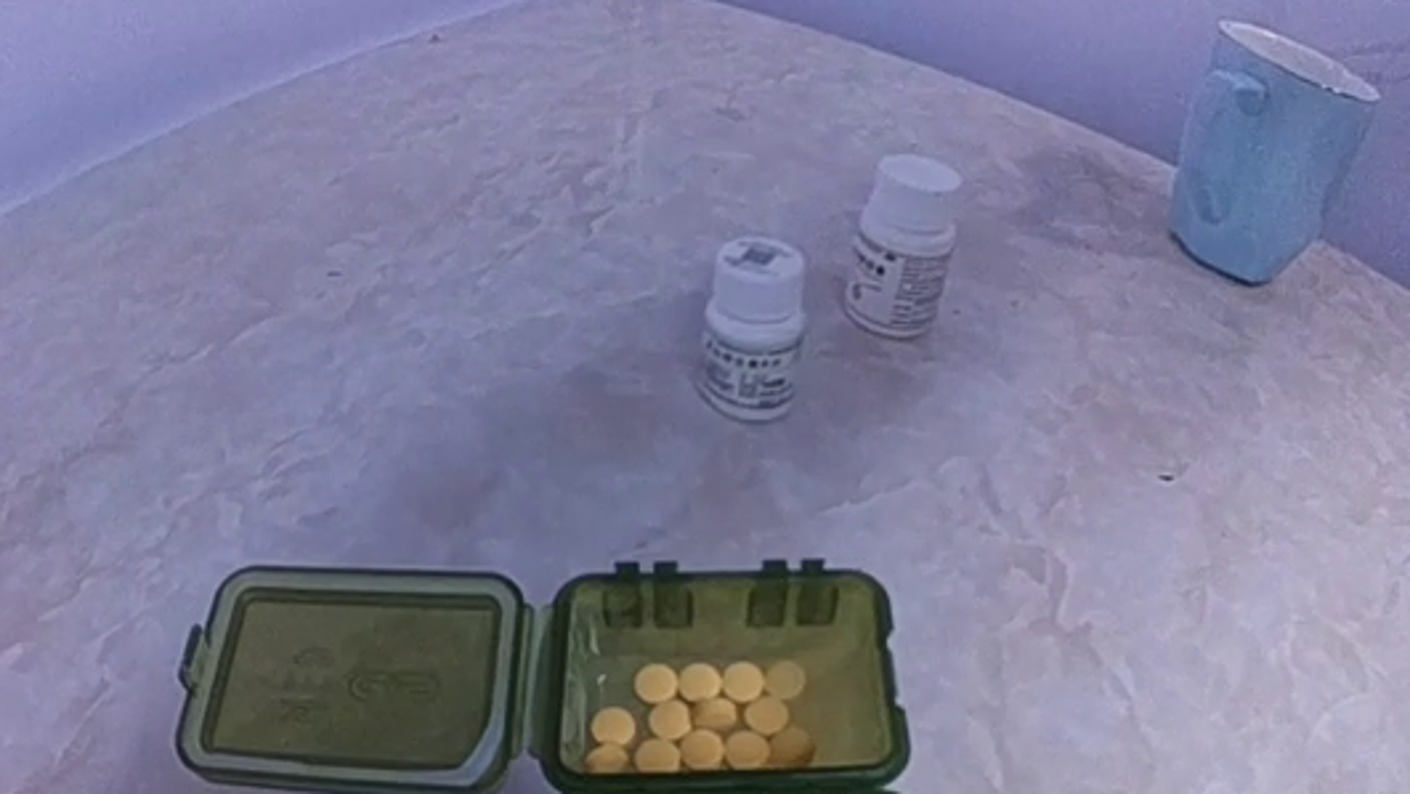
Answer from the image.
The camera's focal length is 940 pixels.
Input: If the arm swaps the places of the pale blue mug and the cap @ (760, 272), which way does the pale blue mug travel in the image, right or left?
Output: Left
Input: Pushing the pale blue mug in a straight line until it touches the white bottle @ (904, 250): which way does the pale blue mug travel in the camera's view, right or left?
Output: Left
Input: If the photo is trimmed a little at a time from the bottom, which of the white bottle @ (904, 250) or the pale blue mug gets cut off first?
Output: The white bottle
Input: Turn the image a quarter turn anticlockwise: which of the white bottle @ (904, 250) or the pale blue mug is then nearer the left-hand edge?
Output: The pale blue mug
